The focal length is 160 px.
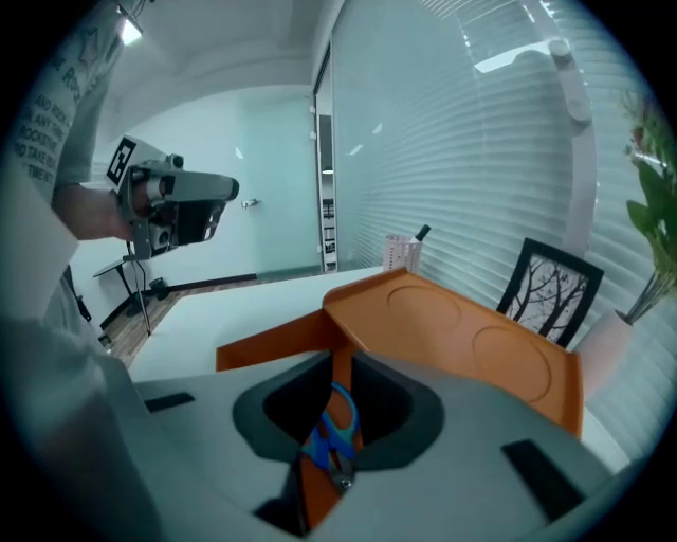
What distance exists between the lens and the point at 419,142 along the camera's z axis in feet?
1.049

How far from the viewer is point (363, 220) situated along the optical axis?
2.411ft

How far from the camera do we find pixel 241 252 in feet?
6.071

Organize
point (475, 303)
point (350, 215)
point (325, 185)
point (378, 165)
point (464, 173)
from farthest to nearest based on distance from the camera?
1. point (325, 185)
2. point (350, 215)
3. point (378, 165)
4. point (464, 173)
5. point (475, 303)

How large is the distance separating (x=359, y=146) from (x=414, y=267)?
640mm

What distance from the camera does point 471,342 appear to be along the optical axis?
115 millimetres

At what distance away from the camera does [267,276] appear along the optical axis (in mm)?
2053

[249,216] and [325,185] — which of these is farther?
[325,185]

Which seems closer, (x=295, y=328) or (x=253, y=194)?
(x=295, y=328)

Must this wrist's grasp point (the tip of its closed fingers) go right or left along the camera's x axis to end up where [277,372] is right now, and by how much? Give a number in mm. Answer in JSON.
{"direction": "left", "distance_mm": 25}

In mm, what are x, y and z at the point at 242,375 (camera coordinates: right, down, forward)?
(-47, 51, 62)

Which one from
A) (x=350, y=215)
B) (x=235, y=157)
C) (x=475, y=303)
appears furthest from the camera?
(x=235, y=157)

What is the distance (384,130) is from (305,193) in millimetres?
1537

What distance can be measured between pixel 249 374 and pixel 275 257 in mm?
2096

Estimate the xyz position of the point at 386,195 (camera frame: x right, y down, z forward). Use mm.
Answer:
(164, -263, 517)

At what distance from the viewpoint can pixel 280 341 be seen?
0.161 meters

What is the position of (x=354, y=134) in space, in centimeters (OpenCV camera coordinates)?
(7.3, -65.6, 63.4)

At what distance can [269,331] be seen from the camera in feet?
0.500

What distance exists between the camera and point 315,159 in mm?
1657

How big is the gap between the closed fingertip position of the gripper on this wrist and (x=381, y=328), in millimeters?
61

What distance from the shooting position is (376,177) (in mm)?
557

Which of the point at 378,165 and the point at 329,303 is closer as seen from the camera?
the point at 329,303

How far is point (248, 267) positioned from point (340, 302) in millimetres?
2141

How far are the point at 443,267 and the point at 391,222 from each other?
0.247 metres

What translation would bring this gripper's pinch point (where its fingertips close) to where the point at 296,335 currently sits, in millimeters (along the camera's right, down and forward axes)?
(-42, 20, 62)

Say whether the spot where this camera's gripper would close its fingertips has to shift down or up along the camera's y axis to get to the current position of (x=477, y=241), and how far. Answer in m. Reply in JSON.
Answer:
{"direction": "up", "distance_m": 0.107}

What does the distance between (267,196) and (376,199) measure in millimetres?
1600
